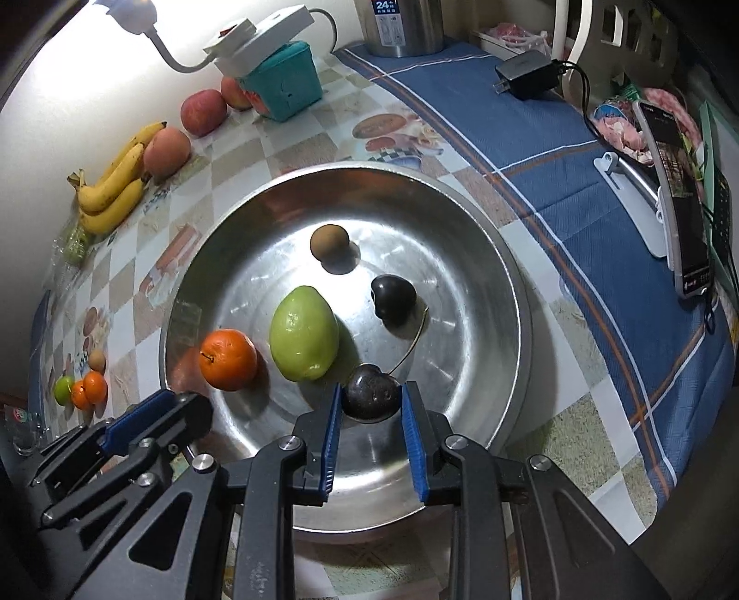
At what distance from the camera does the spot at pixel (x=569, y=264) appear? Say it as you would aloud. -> One hundred fifty-seven millimetres.
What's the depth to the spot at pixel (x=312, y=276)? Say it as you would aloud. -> One hundred ninety-two millimetres.
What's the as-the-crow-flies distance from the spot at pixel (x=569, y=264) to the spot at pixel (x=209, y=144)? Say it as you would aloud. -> Four hundred thirty-one millimetres.
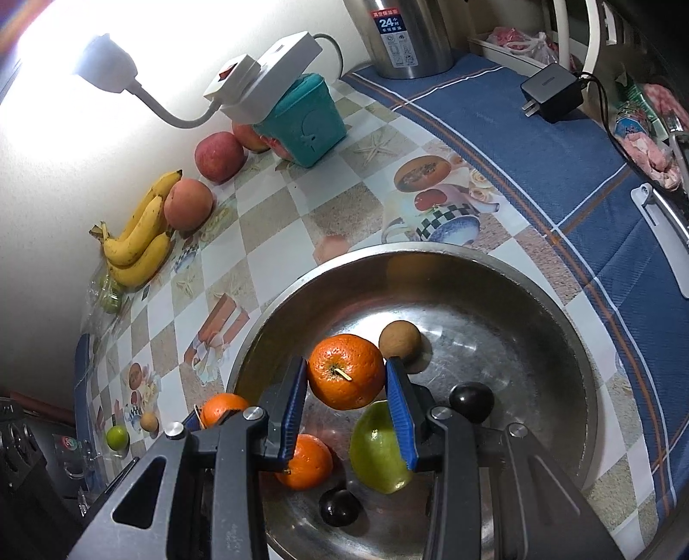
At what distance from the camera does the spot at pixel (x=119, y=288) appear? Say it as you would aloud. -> Three hundred seventy-one millimetres.
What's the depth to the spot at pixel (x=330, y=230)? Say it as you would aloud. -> Two hundred nineteen millimetres.
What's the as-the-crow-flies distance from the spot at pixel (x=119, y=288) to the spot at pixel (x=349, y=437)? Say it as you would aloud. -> Four hundred ninety-three millimetres.
